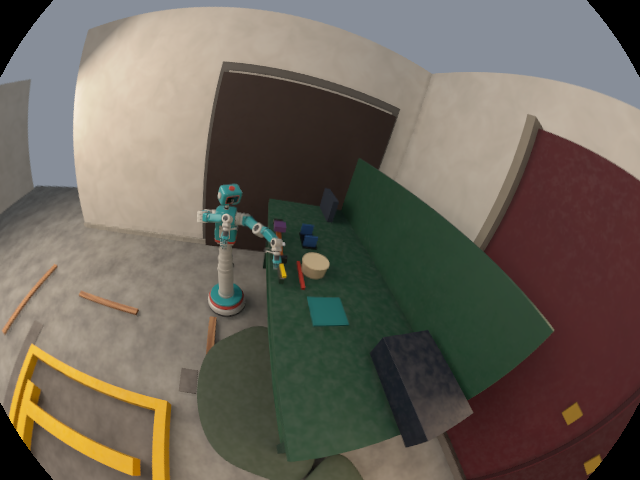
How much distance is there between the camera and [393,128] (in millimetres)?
2414

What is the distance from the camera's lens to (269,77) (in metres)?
1.802

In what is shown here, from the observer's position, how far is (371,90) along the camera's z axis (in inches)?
82.88

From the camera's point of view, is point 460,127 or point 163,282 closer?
point 460,127

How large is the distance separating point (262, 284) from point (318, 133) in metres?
1.889

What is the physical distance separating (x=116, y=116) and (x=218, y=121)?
4.926 feet

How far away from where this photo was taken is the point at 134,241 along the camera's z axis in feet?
7.533

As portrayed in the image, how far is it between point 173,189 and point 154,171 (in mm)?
366

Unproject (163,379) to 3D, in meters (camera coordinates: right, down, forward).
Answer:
(-1.277, 1.138, 1.173)

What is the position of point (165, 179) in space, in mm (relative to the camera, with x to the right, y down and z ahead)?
(-1950, -763, 2171)

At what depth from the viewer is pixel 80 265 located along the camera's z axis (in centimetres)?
153.9

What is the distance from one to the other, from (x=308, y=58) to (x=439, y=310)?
2.625 m

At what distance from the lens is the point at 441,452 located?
1.065m

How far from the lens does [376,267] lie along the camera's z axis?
1741 mm

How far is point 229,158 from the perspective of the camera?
7.267 ft

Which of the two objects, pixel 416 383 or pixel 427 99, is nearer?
pixel 416 383

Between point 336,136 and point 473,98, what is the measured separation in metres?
1.644

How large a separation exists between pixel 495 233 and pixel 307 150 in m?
2.100

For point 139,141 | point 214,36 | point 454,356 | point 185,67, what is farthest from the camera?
point 139,141

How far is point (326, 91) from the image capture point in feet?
6.580

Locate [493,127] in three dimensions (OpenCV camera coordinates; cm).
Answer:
(158.4, -102.7, 133.2)

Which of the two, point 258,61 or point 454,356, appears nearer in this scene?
point 454,356

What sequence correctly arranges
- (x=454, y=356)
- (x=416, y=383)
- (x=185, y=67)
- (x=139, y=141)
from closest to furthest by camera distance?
(x=416, y=383) < (x=454, y=356) < (x=185, y=67) < (x=139, y=141)
